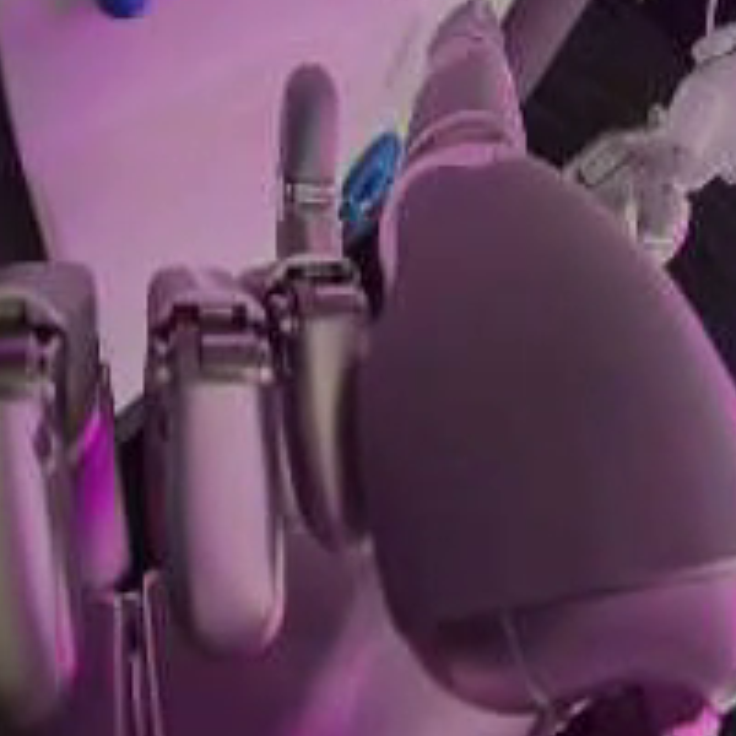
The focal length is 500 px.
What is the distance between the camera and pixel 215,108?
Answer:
Around 18.5 centimeters
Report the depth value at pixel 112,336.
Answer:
Around 25.3 centimeters
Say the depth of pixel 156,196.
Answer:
Around 19.8 centimeters
